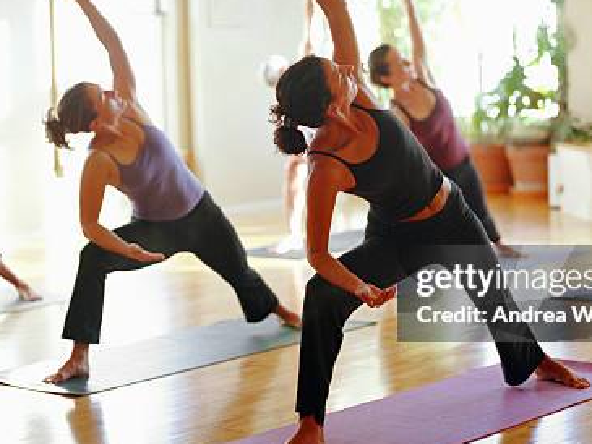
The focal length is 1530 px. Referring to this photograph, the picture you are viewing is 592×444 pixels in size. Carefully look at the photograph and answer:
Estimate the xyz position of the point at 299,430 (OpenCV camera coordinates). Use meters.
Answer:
(0.01, 0.52, 3.87)

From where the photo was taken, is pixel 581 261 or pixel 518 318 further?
pixel 581 261

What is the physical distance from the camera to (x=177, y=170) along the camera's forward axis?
16.7 feet

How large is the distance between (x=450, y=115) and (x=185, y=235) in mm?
1794

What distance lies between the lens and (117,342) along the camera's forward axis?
5.51 metres

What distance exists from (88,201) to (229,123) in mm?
4721

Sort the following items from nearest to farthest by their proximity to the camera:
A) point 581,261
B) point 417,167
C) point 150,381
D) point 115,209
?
1. point 417,167
2. point 150,381
3. point 581,261
4. point 115,209

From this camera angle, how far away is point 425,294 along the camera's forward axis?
20.8 ft

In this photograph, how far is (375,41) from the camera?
1029 centimetres

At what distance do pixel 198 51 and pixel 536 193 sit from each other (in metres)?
2.40

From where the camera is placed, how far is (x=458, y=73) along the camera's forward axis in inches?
412

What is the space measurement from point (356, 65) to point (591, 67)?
18.8ft

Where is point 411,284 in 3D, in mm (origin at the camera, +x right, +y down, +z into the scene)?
(485, 263, 6452)

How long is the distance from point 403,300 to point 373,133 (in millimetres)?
2474

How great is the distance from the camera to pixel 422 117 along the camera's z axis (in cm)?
641

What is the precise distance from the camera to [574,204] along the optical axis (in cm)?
903

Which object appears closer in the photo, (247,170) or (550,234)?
(550,234)

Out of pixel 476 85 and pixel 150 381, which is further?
pixel 476 85

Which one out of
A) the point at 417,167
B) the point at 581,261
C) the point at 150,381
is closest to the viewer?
the point at 417,167

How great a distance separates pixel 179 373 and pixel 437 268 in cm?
142

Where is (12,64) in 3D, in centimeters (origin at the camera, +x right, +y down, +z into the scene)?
(-154, -86, 831)

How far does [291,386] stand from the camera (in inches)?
186

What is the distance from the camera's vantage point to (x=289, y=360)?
5.13 meters
